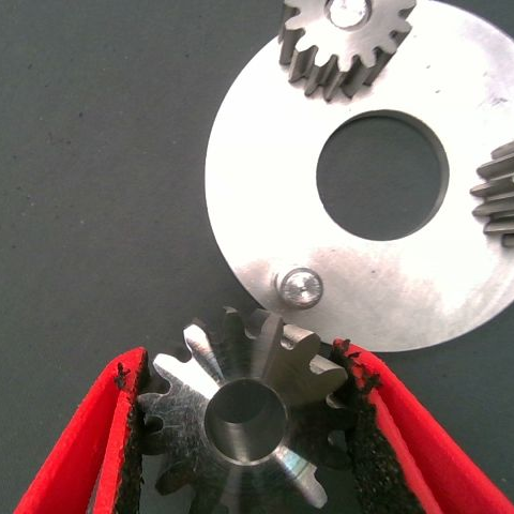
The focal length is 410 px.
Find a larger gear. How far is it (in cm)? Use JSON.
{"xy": [238, 436], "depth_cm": 8.4}
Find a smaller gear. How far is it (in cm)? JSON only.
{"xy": [338, 45], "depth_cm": 13.5}
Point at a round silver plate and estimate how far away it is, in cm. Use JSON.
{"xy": [459, 80], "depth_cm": 15.7}
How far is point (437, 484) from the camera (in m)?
0.065
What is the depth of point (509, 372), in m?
0.164
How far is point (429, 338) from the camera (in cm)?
16.1
